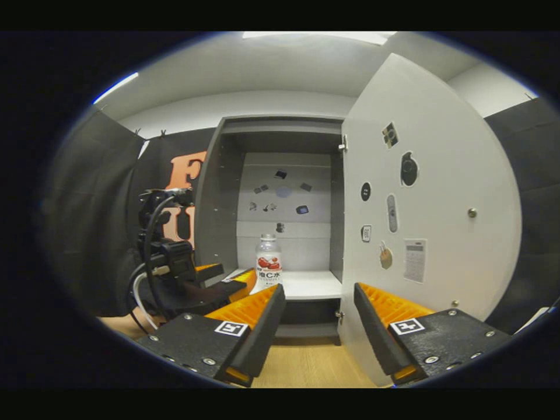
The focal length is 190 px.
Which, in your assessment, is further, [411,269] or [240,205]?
[240,205]

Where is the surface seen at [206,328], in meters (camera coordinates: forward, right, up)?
(0.069, -0.041, -0.065)

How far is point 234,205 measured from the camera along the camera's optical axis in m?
0.730

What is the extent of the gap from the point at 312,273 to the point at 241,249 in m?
0.319

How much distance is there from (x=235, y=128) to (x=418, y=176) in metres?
0.570

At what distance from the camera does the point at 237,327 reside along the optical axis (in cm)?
7.3

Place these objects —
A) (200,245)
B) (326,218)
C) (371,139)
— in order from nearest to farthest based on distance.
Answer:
(371,139), (200,245), (326,218)

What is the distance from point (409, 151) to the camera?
6.66 inches

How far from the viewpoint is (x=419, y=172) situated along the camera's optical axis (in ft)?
0.503

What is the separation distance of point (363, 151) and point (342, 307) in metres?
0.442

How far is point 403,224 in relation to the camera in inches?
7.18

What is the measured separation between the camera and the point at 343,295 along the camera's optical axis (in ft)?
1.330

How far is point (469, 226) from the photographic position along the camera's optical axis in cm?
8.2

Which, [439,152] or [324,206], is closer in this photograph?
[439,152]

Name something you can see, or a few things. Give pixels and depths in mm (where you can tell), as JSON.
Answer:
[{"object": "wooden counter", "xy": [310, 367]}, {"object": "flat white cabinet door", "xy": [438, 221], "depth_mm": 122}]

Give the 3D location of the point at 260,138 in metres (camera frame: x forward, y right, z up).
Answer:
(0.618, -0.079, 0.288)

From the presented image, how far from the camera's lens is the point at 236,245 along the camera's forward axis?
2.483 feet

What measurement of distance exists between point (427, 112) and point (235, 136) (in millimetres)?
600
